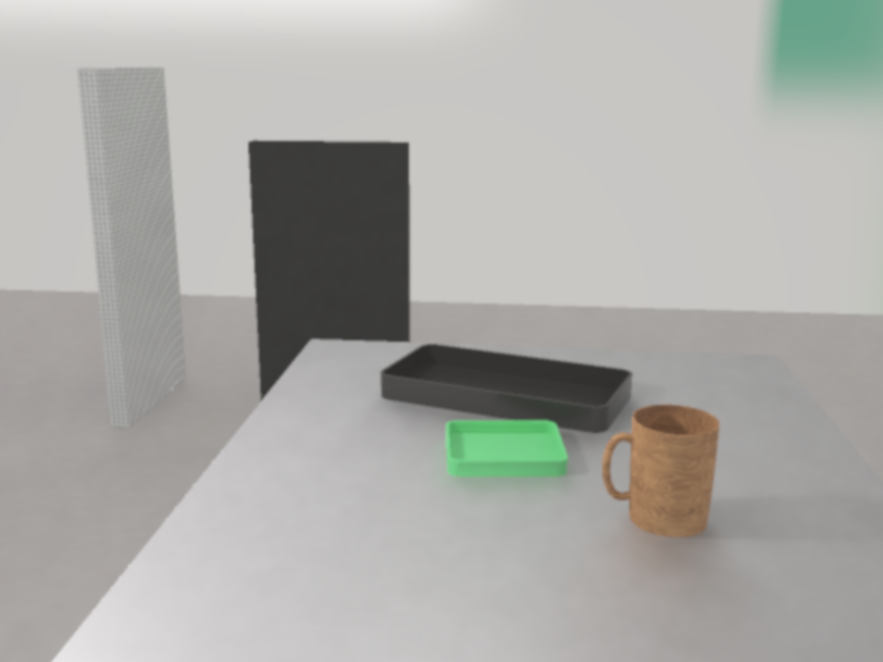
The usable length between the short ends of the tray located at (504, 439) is 15 cm.
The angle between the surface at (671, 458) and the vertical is 1 degree.
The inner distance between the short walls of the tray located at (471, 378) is 37 cm.
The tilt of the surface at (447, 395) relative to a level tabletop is 90 degrees.
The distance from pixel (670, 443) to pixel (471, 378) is 59 cm.
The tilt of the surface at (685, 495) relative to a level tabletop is 88 degrees.
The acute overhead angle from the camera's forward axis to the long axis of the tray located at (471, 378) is 66 degrees.
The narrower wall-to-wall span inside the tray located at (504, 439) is 13 cm.
